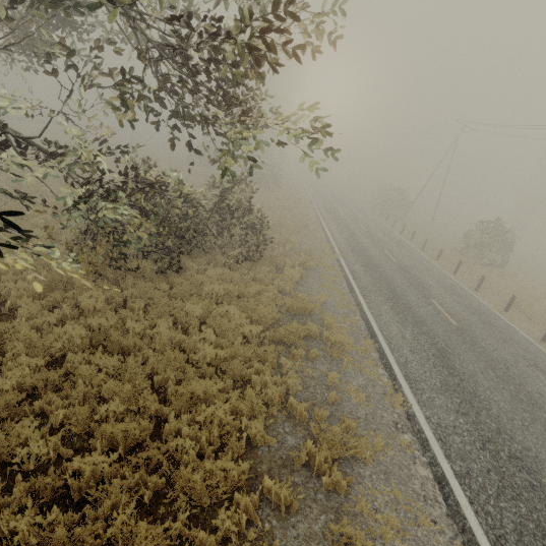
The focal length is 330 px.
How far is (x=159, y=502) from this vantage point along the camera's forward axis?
15.7ft

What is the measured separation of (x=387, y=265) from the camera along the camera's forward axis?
1856 centimetres

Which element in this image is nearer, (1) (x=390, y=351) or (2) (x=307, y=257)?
(1) (x=390, y=351)

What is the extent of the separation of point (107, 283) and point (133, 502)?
284 inches

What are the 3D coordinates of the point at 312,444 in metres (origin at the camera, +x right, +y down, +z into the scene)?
(0.74, 3.29, 6.30)

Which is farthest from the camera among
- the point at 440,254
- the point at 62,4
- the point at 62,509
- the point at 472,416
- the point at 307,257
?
the point at 440,254

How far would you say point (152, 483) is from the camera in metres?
4.81

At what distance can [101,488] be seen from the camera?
4.72 metres

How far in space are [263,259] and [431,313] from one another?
7.34 metres

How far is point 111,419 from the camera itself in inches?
212

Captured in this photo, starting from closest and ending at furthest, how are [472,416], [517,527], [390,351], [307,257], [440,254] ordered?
[517,527] → [472,416] → [390,351] → [307,257] → [440,254]

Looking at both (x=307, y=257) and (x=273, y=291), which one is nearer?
(x=273, y=291)

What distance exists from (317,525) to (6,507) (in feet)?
13.7

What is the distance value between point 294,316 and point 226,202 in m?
5.20

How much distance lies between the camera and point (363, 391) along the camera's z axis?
26.8 feet

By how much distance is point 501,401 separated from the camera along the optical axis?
8.94 m

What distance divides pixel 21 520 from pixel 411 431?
7.04 m

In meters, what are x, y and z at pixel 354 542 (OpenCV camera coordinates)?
(1.07, 3.58, 4.41)

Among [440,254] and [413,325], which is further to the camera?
[440,254]

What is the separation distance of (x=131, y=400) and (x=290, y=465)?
3.07 metres

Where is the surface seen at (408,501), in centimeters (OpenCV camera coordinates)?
(231, 394, 576)

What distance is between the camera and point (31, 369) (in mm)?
6033

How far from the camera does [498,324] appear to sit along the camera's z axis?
14478mm
